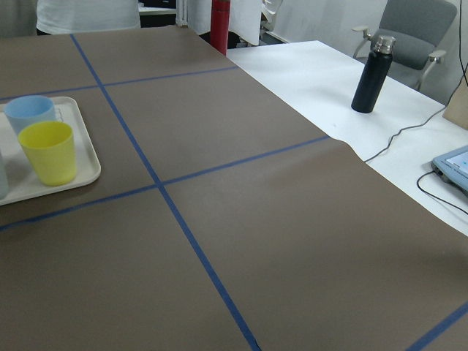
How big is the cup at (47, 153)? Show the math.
True size ≈ 10.3 cm
Edges: (43, 121), (52, 186)
Size in pixels = √((52 - 43)² + (186 - 121)²) = 66 px
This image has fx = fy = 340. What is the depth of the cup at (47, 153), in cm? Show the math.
Distance = focal length · true size / size in pixels = 340 · 10.3 / 66 = 53.1 cm
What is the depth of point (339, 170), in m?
0.659
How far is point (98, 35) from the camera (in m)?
1.102
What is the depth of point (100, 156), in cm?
62.3
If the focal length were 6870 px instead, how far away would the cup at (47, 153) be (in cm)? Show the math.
Distance = focal length · true size / size in pixels = 6870 · 10.3 / 66 = 1072.1 cm
